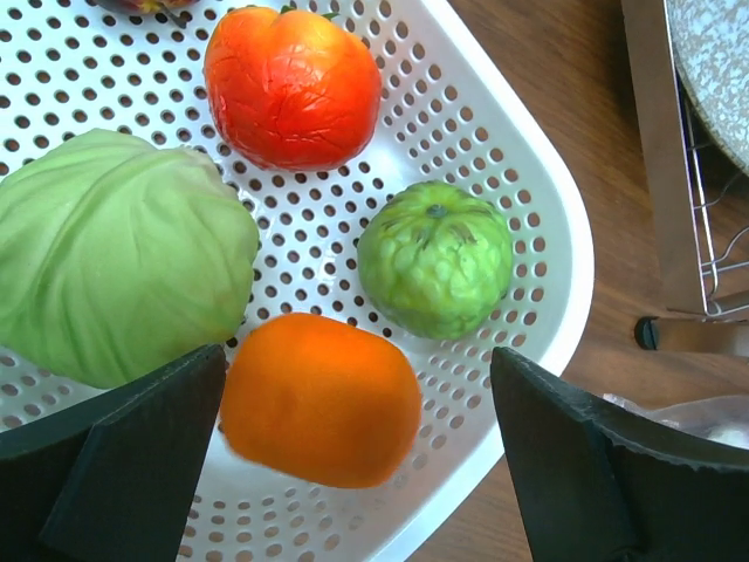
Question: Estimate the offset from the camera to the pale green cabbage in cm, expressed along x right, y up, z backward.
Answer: (-8.4, 1.1, -14.4)

